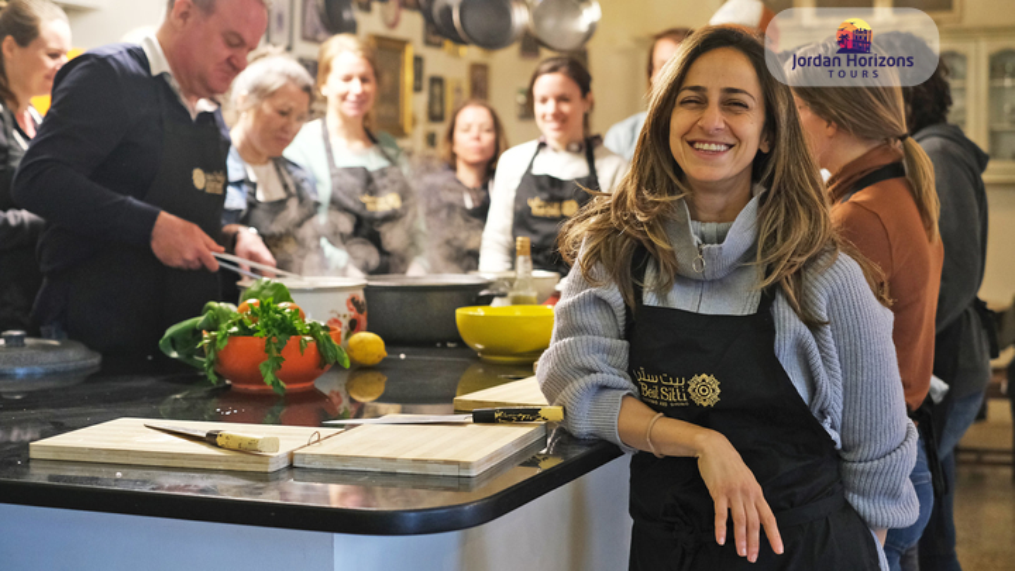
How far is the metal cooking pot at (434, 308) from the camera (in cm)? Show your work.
Opposite edges: (365, 287), (490, 285)
Real size ~ 28.4 cm
Size in pixels = sqrt((490 - 365)**2 + (287 - 285)**2) = 125 px
Focal length ~ 930 px
Depth = focal length * real size / size in pixels = 930 * 28.4 / 125 = 211.3 cm
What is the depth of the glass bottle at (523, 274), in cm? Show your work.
Opposite edges: (523, 236), (523, 304)
Real size ~ 15.6 cm
Size in pixels = 304 - 236 = 68 px
Depth = focal length * real size / size in pixels = 930 * 15.6 / 68 = 213.4 cm
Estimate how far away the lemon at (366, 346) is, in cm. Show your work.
Opposite edges: (346, 349), (385, 349)
Real size ~ 7.9 cm
Size in pixels = 385 - 346 = 39 px
Depth = focal length * real size / size in pixels = 930 * 7.9 / 39 = 188.4 cm
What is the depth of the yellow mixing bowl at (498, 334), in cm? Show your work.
Opposite edges: (456, 324), (554, 322)
Real size ~ 19.8 cm
Size in pixels = sqrt((554 - 456)**2 + (324 - 322)**2) = 98 px
Depth = focal length * real size / size in pixels = 930 * 19.8 / 98 = 187.9 cm
